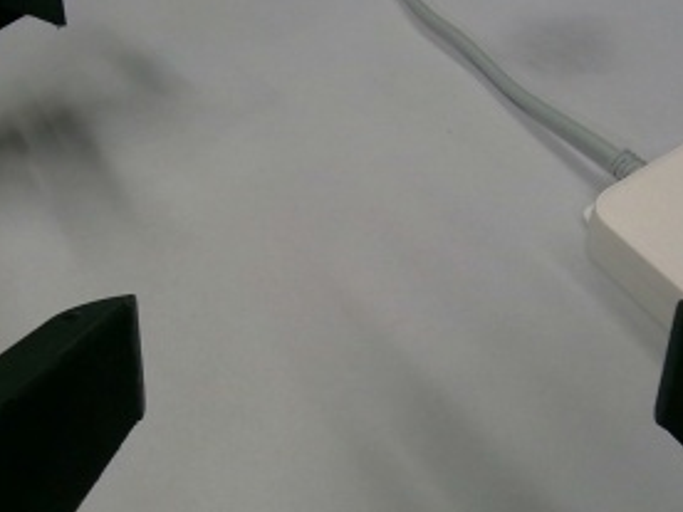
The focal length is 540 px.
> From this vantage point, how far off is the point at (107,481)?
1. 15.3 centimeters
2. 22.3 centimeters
2
